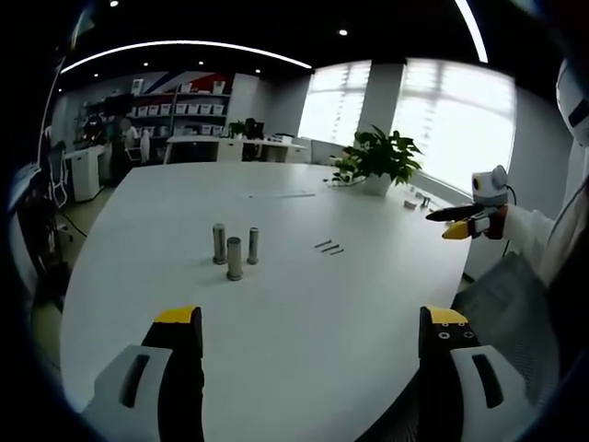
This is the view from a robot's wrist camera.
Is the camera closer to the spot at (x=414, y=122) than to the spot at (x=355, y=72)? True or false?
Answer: True.
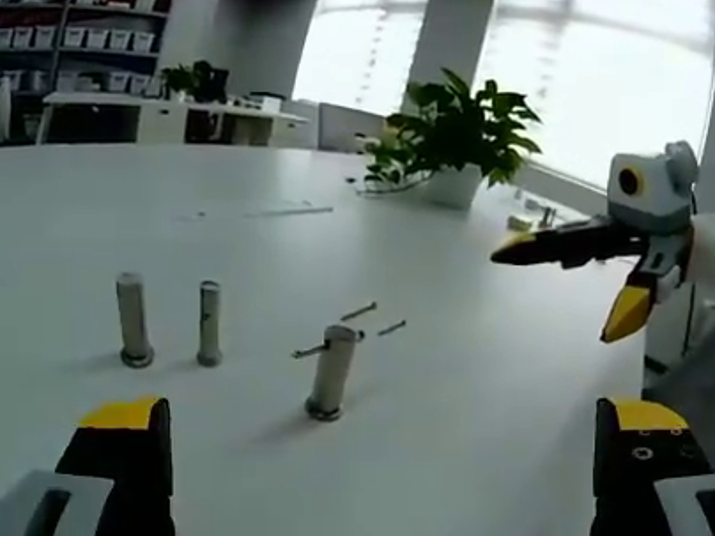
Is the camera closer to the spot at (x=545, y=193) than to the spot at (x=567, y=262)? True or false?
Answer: False.
